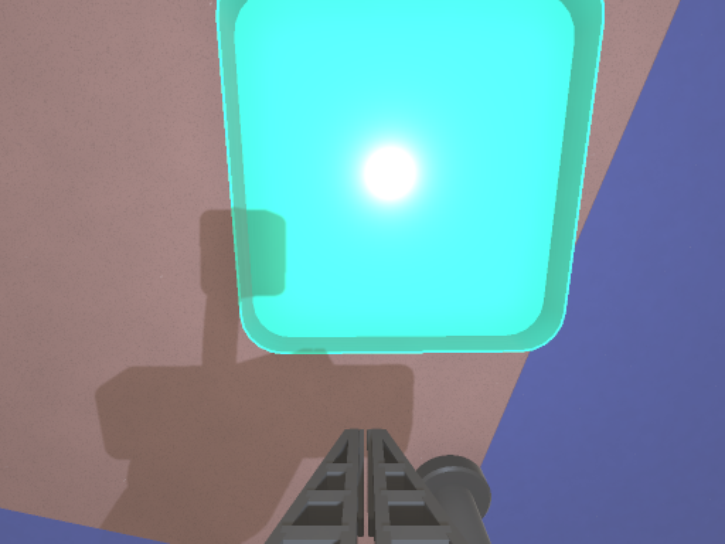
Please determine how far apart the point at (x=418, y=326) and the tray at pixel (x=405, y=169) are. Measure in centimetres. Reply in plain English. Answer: I'd say 15.6 centimetres.
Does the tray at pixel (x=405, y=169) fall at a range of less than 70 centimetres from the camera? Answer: Yes
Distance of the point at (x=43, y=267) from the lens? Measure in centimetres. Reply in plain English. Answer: Roughly 33.9 centimetres from the viewpoint.
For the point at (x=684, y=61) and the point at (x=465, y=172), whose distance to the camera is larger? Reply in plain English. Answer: The more distant is the point at (x=684, y=61).
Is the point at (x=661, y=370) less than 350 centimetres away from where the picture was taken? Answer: Yes
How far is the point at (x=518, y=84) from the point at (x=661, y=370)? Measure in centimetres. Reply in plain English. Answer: Estimated: 163.6 centimetres.
